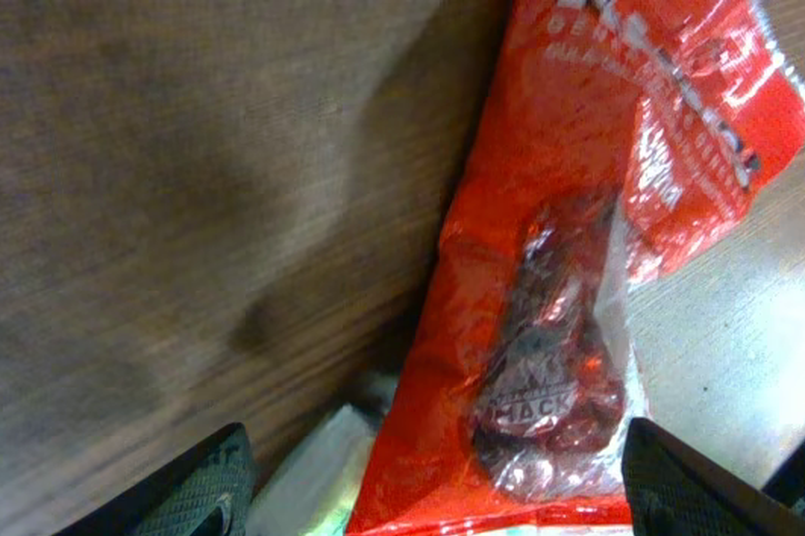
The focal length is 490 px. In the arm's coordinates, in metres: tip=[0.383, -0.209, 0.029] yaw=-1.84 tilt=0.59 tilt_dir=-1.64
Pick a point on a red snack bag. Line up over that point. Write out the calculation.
Red snack bag: pixel (649, 112)
Spot straight below the gripper: (408, 417)
Offset right in the picture ≈ 0.061 m
Offset up in the picture ≈ 0.061 m
Picture right, in the arm's axes = (cos(yaw), sin(yaw)) = (cos(-1.84), sin(-1.84)) = (-0.266, -0.964)
Picture up, in the arm's axes = (-sin(yaw), cos(yaw)) = (0.964, -0.266)
Move = offset right × picture right + offset up × picture up = 0.061 × (-0.266, -0.964) + 0.061 × (0.964, -0.266) = (0.043, -0.075) m
Goal = tip + move = (0.383, -0.209) + (0.043, -0.075) = (0.426, -0.284) m
Length of the move = √(0.043² + (-0.075)²) = 0.086 m
Already lined up (within 0.02 m)? 0.086 ≥ 0.02, so no
